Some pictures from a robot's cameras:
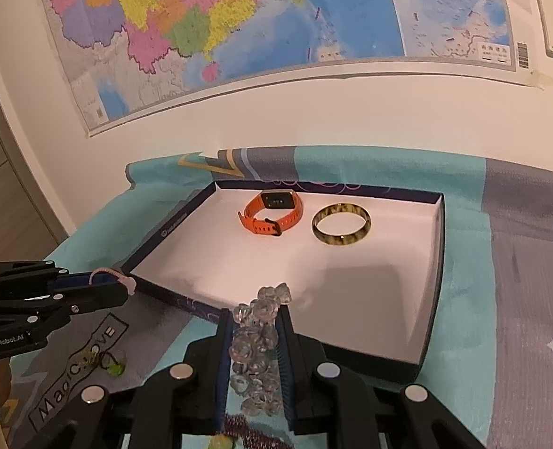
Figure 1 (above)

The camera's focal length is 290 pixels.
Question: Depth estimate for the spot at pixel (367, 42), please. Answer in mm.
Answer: 275 millimeters

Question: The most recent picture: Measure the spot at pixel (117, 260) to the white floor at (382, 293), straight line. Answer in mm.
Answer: 337 millimeters

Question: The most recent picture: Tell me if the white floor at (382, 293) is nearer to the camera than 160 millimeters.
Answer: No

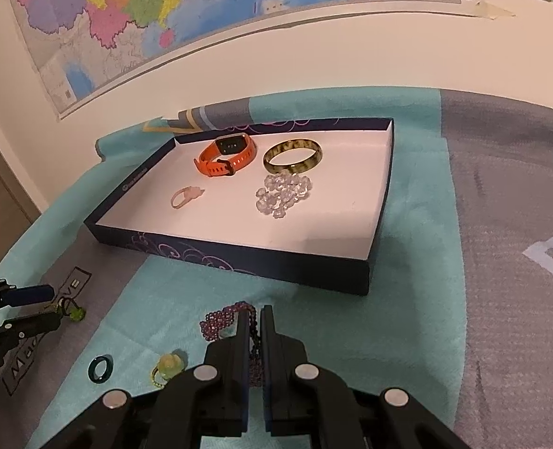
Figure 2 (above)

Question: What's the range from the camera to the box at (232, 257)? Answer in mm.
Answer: 191 millimeters

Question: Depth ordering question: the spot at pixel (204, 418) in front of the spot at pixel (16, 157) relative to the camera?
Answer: Yes

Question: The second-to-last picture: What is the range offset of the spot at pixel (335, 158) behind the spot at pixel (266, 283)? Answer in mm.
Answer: 108 millimeters

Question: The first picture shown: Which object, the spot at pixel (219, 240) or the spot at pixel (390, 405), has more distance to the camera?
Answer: The spot at pixel (219, 240)

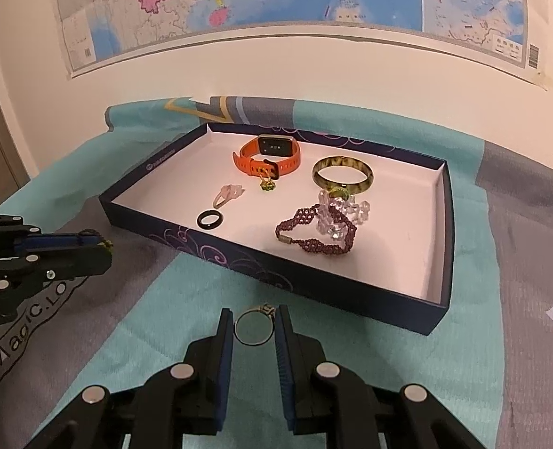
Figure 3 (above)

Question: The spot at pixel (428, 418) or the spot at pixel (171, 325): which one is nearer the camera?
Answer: The spot at pixel (428, 418)

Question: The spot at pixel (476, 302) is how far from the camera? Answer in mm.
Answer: 167 millimeters

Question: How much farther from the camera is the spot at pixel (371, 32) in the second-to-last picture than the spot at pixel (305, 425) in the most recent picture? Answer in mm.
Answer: 209 millimeters

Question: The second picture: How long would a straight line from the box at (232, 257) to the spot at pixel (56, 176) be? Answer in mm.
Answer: 1102 millimeters

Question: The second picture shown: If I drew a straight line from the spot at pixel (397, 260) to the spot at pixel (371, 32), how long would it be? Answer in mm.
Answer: 269 millimeters

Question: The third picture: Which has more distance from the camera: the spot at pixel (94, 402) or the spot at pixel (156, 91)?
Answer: The spot at pixel (156, 91)

